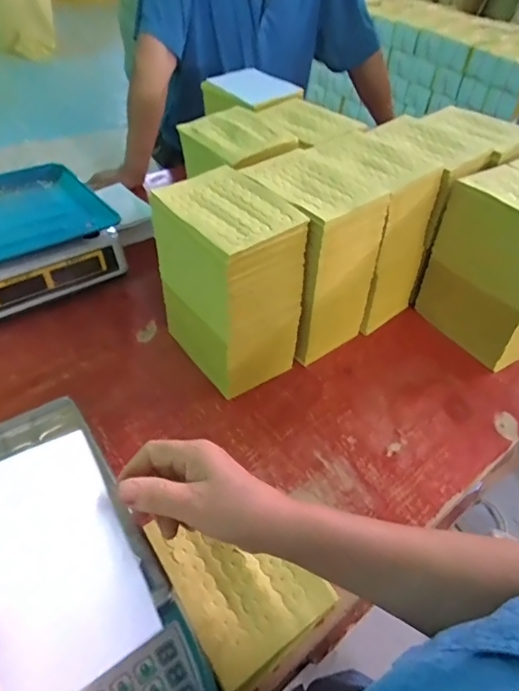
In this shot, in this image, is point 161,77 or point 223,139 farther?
point 161,77

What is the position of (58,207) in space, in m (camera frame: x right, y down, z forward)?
(-0.322, -0.222, 0.730)

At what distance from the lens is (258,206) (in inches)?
20.46

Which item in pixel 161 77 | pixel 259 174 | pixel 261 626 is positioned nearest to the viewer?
pixel 261 626

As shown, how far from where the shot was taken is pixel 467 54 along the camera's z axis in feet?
6.002

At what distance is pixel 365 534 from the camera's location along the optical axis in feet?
1.130

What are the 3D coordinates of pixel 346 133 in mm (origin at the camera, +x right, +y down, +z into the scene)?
(126, -308, 660)

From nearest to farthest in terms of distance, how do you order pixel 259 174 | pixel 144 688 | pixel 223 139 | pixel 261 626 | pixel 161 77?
pixel 144 688, pixel 261 626, pixel 259 174, pixel 223 139, pixel 161 77

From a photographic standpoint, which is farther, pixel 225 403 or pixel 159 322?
pixel 159 322

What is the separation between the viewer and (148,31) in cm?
87.0

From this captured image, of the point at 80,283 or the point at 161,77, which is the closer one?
the point at 80,283

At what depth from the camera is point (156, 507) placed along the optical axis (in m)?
0.326

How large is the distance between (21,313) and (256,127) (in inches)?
17.52

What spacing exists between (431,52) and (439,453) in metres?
2.034

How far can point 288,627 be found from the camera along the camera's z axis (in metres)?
0.395

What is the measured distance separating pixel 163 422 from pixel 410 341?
15.61 inches

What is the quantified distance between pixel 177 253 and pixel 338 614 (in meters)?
0.422

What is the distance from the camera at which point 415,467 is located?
0.554 m

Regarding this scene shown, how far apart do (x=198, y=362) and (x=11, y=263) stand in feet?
0.999

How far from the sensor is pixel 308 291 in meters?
0.573

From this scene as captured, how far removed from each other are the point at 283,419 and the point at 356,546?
25.8 cm

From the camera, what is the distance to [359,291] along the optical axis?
631 millimetres

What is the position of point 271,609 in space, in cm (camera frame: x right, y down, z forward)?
(1.1, 23.5, 40.5)
